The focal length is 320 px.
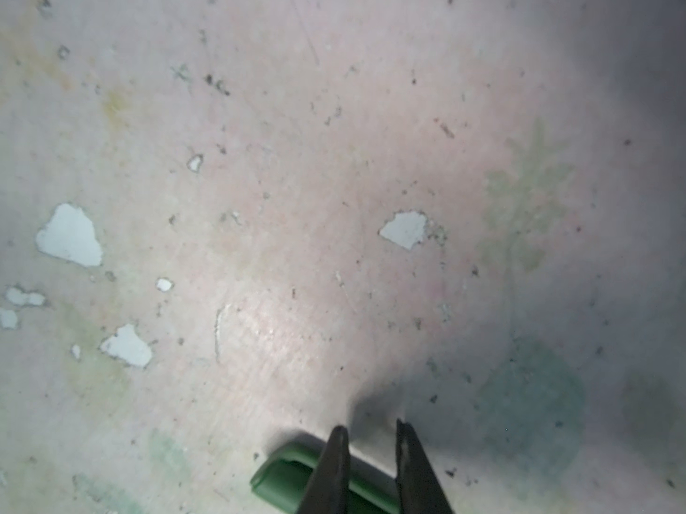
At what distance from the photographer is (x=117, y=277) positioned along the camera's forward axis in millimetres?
103

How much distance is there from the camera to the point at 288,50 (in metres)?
0.082

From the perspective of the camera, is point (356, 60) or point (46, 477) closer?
point (356, 60)

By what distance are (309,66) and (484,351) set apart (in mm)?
86

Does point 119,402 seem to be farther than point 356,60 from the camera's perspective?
Yes

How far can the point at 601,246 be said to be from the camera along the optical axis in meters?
0.077

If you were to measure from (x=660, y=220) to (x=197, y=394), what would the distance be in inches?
5.53

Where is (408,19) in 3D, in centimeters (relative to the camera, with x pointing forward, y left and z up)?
(7.6, -1.6, 5.3)

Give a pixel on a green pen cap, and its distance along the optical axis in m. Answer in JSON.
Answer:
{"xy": [281, 473], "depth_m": 0.103}

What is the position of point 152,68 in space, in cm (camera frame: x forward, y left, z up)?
(8.9, 4.9, 4.6)

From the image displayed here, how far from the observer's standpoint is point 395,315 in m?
0.090

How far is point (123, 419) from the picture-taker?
114 millimetres

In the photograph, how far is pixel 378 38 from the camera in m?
0.077

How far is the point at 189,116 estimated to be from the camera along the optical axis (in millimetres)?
89

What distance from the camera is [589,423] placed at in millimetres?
86

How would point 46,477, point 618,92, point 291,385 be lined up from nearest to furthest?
point 618,92
point 291,385
point 46,477

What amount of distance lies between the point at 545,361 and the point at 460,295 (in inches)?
1.19

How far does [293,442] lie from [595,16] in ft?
0.445
